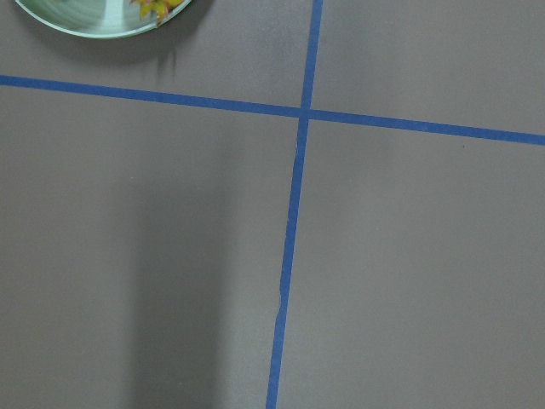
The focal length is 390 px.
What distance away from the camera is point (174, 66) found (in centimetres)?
40.6

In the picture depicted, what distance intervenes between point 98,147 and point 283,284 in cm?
23.5

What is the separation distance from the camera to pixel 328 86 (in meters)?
0.407

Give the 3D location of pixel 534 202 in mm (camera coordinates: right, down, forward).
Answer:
(271, -1, 406)

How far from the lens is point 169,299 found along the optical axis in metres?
0.399

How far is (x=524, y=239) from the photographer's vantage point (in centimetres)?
40.5

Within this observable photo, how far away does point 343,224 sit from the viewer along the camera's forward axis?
0.403m

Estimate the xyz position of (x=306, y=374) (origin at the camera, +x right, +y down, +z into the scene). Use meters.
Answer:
(0.035, 0.174, 0.398)

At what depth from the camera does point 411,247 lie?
0.403 meters

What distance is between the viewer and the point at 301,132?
405 millimetres

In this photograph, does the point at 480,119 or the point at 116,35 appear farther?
the point at 480,119

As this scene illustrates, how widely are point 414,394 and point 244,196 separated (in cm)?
26.6

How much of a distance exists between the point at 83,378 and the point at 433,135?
1.426 ft

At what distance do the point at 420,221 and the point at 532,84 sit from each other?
18.8 cm

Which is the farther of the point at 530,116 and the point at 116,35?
the point at 530,116

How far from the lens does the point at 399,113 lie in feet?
1.336

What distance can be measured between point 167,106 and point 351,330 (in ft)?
0.972

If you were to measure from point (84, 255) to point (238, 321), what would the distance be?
0.557ft

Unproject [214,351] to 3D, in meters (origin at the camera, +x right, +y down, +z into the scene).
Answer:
(-0.059, 0.150, 0.398)

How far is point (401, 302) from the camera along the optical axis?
401mm
